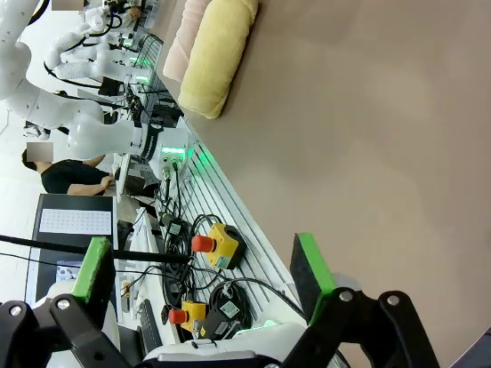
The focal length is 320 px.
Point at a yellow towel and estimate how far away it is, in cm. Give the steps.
Pixel: (220, 52)
Edges: (194, 44), (240, 60)
Apparent size = sqrt((240 - 194)^2 + (60 - 44)^2) = 49 px
Real size: about 8.1 cm
Distance from the camera = focal length * real size / apparent size = 320 * 8.1 / 49 = 52.9 cm
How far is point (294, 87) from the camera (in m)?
0.375
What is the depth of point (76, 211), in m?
1.331
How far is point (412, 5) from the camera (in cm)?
22.3
